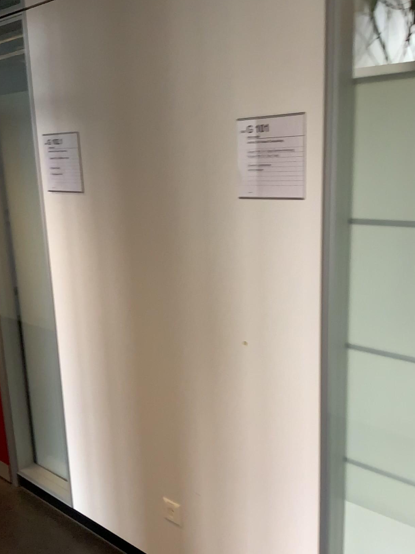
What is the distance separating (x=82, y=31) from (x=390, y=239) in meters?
1.25

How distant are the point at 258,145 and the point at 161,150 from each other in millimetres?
374

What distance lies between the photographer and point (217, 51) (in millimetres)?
1483

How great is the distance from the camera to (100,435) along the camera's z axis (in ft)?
7.30

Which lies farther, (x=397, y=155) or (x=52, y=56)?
(x=52, y=56)

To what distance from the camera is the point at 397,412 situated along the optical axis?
1.44 meters

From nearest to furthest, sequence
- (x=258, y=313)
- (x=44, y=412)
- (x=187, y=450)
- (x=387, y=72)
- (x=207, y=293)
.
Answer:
(x=387, y=72) < (x=258, y=313) < (x=207, y=293) < (x=187, y=450) < (x=44, y=412)

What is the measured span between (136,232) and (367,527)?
1163mm

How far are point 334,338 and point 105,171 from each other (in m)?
0.98

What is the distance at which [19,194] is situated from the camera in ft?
8.01

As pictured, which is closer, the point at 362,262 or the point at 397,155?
the point at 397,155

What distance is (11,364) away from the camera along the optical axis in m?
2.68

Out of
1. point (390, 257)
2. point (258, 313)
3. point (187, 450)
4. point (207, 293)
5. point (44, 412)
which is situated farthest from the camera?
point (44, 412)

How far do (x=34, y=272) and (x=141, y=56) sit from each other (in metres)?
1.21

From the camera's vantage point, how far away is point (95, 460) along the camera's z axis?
2289 mm

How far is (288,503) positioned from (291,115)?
1.11 metres

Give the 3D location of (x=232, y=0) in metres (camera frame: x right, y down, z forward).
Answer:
(0.07, -0.73, 1.42)

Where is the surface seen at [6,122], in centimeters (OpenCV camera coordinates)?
(-88, -68, 239)

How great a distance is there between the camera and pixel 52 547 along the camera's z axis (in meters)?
2.33

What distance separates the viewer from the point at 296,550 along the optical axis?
1623mm

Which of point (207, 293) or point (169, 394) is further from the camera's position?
point (169, 394)

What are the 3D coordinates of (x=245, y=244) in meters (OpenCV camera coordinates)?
(0.11, -0.09, 1.55)

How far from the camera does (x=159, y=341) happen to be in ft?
6.16
